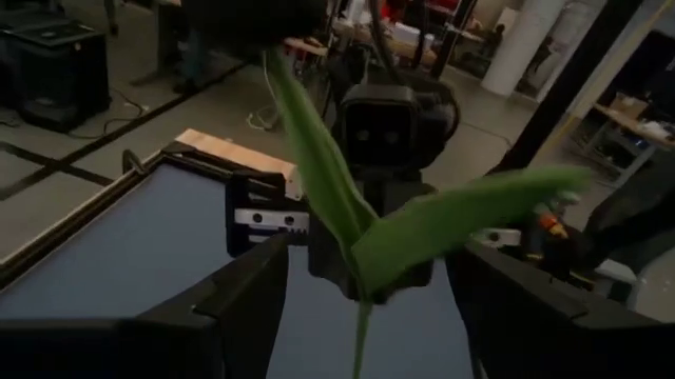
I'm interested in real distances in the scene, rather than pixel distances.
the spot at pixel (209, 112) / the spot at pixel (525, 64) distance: 15.8 ft
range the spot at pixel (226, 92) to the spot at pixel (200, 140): 9.0 ft
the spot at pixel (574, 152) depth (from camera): 15.7 ft
